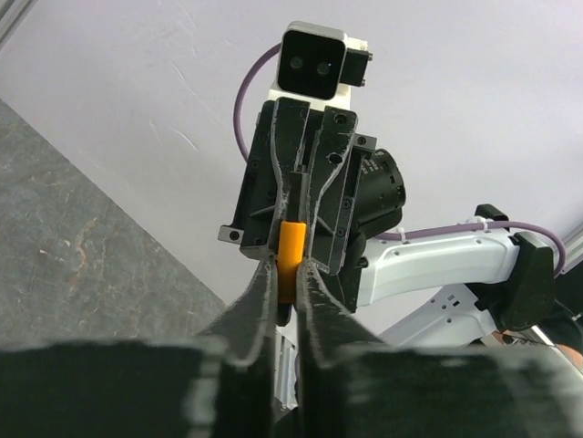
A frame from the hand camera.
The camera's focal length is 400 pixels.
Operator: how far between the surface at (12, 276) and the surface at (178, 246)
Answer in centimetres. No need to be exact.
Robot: 36 centimetres.
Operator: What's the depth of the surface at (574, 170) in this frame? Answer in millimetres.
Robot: 695 millimetres.
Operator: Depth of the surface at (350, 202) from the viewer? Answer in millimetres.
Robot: 250 millimetres.
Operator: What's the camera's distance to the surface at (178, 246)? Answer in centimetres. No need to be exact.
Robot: 78 centimetres.
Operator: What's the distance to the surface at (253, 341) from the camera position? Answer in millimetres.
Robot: 75 millimetres.
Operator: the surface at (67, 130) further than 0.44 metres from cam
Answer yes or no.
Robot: Yes.
